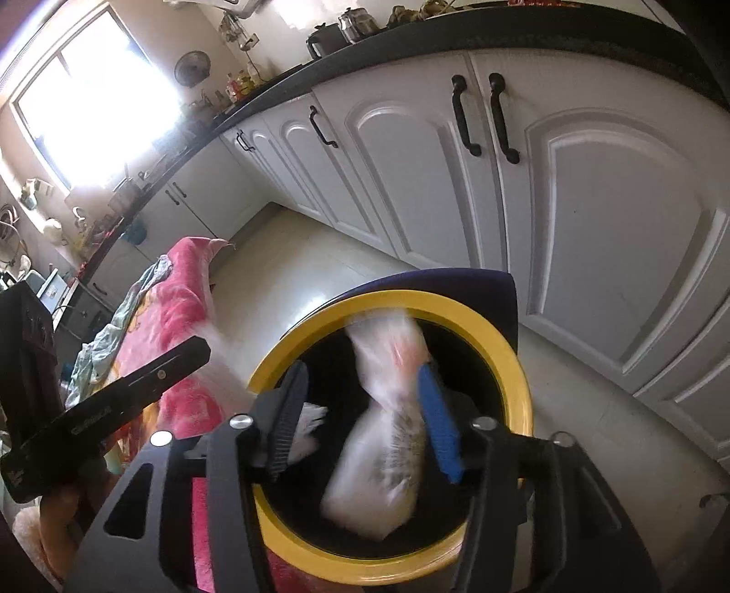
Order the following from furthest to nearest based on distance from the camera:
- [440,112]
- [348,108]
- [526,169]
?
[348,108]
[440,112]
[526,169]

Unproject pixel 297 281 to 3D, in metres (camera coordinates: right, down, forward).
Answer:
(-0.290, -0.084, 1.229)

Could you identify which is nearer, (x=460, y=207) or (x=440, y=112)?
(x=440, y=112)

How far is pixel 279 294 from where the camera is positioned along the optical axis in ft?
4.049

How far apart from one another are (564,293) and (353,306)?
1.249ft

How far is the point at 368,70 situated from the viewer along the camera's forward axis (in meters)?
0.333

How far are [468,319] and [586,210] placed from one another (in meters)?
0.236

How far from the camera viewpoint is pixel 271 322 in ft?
3.798

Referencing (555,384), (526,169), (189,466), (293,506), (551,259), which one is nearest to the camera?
(189,466)

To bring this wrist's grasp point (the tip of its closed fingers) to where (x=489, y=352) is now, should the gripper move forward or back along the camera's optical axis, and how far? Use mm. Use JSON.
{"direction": "forward", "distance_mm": 72}

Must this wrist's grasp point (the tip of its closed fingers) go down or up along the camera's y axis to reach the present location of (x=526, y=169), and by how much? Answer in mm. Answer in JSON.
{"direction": "up", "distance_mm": 209}

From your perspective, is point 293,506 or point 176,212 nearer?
point 293,506

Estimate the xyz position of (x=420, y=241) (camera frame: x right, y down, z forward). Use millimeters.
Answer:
(150, -151, 699)

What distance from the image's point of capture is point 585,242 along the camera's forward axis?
29.4 centimetres

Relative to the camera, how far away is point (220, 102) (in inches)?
57.99

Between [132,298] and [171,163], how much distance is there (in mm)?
1341

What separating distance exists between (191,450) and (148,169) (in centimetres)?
220.1

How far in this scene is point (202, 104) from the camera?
1412mm

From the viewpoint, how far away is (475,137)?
31.9 cm

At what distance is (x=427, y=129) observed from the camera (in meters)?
0.373

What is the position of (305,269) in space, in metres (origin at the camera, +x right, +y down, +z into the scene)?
(-0.257, -0.137, 1.250)

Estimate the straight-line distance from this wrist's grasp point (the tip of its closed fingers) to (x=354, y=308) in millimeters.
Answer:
167

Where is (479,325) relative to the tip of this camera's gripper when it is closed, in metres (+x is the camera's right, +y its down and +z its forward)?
(0.096, -0.015, 0.087)

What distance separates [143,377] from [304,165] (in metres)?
0.906

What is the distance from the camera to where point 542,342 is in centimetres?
59.9

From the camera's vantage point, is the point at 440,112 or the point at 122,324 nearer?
the point at 440,112

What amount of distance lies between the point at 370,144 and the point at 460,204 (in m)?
0.223
